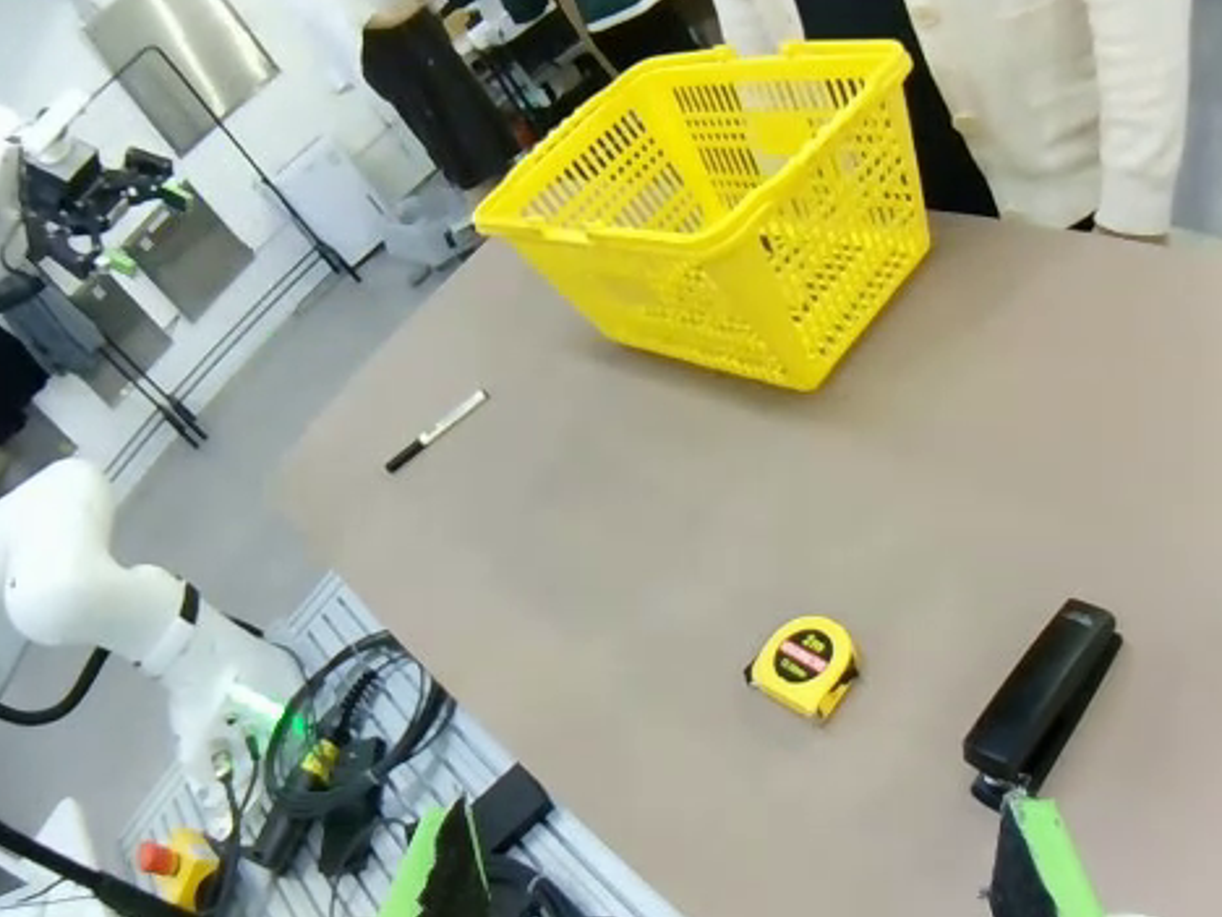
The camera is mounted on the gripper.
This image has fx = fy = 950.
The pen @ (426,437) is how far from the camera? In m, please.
0.984m
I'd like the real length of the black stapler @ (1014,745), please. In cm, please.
12.0cm
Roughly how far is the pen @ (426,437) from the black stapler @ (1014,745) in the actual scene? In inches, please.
29.0in
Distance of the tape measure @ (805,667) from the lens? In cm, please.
56.6cm
